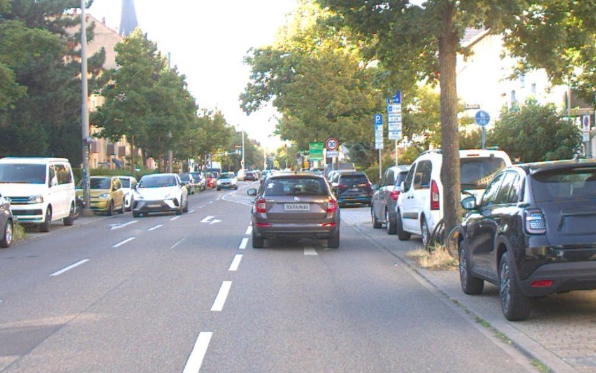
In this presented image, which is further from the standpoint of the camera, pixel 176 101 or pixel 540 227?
pixel 176 101

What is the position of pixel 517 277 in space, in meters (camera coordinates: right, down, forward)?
(2.17, 0.85, 10.19)

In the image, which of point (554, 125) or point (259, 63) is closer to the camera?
point (554, 125)

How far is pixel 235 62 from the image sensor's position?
66694 millimetres

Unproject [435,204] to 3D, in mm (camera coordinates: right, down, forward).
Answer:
(2528, 326, 18816)

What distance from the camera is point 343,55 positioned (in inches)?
2083

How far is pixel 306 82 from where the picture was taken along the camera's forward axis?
52.4 meters

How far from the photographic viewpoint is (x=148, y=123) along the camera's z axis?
6077 cm

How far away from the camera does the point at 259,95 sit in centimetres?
6213

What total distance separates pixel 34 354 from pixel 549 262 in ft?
15.8

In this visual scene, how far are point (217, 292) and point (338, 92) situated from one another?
42.2 m

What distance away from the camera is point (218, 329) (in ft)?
32.6

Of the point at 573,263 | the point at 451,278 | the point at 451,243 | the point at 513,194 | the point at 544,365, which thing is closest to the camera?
the point at 544,365

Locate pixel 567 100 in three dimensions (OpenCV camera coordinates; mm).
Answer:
(11738, -3562, 44782)

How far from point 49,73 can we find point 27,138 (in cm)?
1418

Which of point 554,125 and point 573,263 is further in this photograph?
point 554,125

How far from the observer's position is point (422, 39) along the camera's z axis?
17617 mm

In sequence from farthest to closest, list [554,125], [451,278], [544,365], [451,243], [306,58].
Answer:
1. [306,58]
2. [554,125]
3. [451,243]
4. [451,278]
5. [544,365]

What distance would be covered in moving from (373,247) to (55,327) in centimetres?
1070

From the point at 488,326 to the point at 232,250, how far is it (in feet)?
31.6

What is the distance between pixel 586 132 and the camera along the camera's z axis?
1858 inches

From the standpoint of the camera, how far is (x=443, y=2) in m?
16.3

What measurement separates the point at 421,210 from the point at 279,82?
40041 mm
